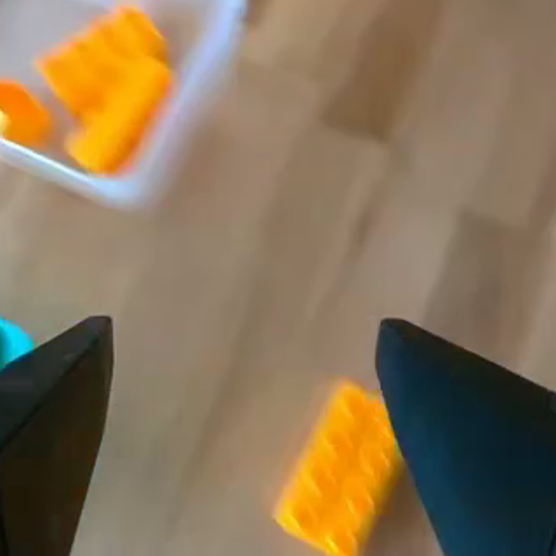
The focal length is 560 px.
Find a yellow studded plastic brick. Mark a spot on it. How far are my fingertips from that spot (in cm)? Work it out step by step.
Where the fingertips would meet: at (255, 346), depth ≈ 11.0 cm
Yellow studded plastic brick: at (348, 466), depth ≈ 22.9 cm
Forward = object depth − fingertip depth = 22.9 − 11.0 = 11.9 cm
Right of the fingertips ≈ 4.9 cm
Down from the fingertips ≈ 7.0 cm
Total distance = √(forward² + right² + down²) = √(11.9² + 4.9² + 7.0²) = 14.6 cm
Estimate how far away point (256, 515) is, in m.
0.246
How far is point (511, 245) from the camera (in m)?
0.265
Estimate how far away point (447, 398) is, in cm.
8.2
